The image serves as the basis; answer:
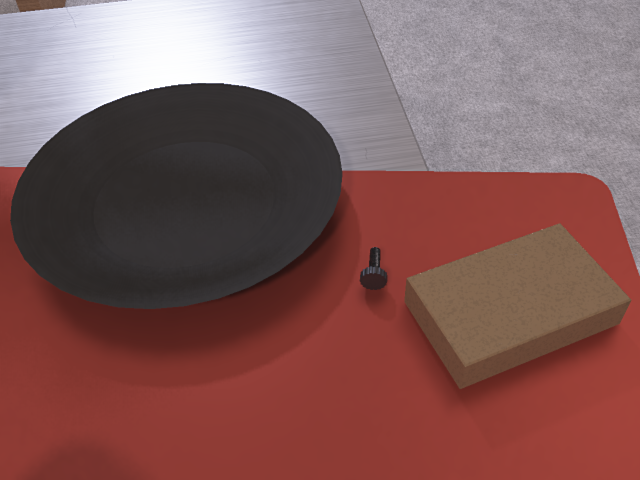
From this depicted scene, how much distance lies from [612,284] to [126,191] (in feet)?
0.912

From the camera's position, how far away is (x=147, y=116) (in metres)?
0.445

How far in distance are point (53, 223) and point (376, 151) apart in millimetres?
201

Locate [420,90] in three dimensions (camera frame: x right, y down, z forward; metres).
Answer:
(0.277, -0.413, 1.861)

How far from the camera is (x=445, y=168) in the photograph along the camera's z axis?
164.1cm

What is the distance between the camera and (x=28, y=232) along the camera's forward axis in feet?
1.210

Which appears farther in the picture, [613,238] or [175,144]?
[175,144]

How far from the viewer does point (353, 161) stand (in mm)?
431

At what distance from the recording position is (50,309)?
357mm

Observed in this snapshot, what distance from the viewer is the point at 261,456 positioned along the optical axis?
0.298 m

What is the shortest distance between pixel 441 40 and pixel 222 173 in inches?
69.16

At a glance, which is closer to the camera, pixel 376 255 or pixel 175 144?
pixel 376 255

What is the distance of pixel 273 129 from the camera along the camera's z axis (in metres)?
0.432

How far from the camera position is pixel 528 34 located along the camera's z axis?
2035 millimetres

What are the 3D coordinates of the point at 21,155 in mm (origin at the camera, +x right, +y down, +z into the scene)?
(-198, -56, 447)

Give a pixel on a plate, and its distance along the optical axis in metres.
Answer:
(176, 195), 0.407 metres

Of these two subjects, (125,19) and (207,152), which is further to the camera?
(125,19)

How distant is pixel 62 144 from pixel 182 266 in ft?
0.406
